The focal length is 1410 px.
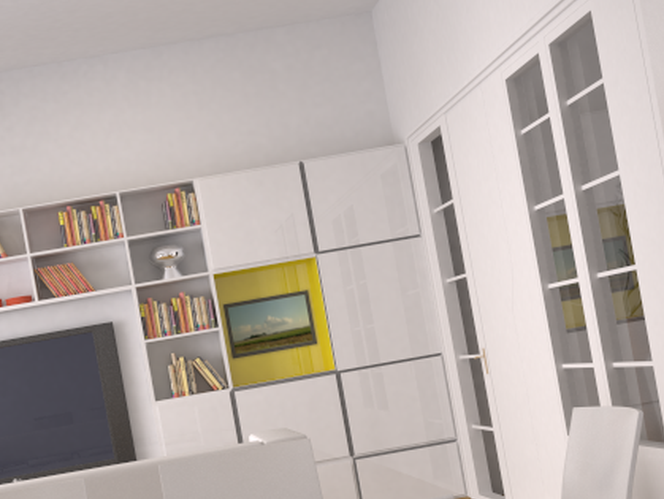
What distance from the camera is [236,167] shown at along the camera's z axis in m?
10.1

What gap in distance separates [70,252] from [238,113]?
61.8 inches

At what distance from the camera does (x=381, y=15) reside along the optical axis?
394 inches

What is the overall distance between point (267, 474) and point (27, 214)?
5908mm

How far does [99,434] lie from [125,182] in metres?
1.80

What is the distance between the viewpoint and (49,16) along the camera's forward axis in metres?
8.73

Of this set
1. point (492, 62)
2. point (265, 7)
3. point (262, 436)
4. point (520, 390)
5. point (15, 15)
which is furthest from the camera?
point (265, 7)

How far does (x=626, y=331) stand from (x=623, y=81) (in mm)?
1158

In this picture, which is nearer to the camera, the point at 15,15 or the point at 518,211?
the point at 518,211

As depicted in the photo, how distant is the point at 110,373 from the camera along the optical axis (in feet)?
31.7

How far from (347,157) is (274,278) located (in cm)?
99

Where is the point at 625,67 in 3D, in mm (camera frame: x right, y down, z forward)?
(1145, -710, 5727)

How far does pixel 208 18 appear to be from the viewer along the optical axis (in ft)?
31.4

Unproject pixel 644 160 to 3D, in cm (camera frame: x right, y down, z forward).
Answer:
(121, -34, 567)

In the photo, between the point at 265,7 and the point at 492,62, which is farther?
the point at 265,7

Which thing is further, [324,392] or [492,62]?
[324,392]

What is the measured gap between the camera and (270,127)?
10.1 meters

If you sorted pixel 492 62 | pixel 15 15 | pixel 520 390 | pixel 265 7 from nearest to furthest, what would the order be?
pixel 492 62
pixel 520 390
pixel 15 15
pixel 265 7

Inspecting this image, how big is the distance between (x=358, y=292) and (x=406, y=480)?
4.39 feet

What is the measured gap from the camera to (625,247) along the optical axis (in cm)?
615

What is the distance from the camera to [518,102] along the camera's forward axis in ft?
24.0

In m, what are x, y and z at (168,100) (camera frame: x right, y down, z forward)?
(-1.17, -1.06, 10.07)

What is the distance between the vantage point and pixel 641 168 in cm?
572
